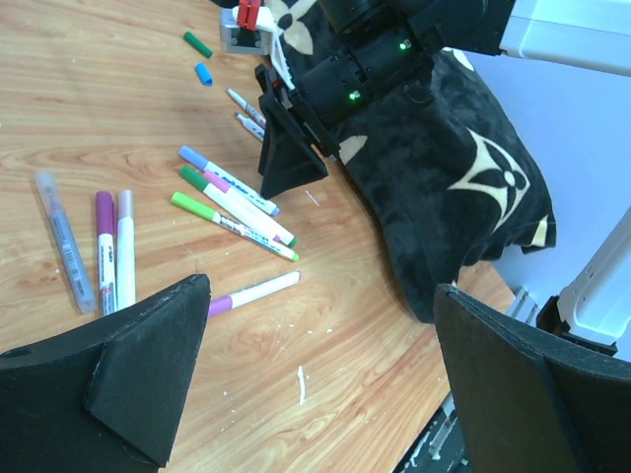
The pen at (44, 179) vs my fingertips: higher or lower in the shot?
Higher.
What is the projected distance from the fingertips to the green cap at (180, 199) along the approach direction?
17.7 centimeters.
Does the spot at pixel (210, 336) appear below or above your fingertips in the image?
Below.
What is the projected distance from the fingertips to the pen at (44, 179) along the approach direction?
13.7 centimeters.
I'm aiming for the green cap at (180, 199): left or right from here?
Left.
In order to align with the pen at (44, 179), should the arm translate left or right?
Left.
